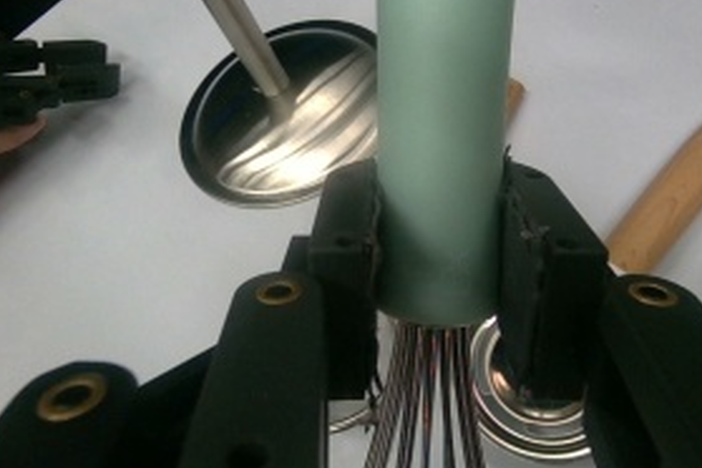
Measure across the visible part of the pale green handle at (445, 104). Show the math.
Physical size ≈ 2.0 cm
Edge pixels: (381, 104), (501, 104)
Size in the image = 501 - 381 = 120 px
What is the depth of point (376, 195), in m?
0.095
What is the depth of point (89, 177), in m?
0.359
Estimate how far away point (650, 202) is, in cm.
23.5
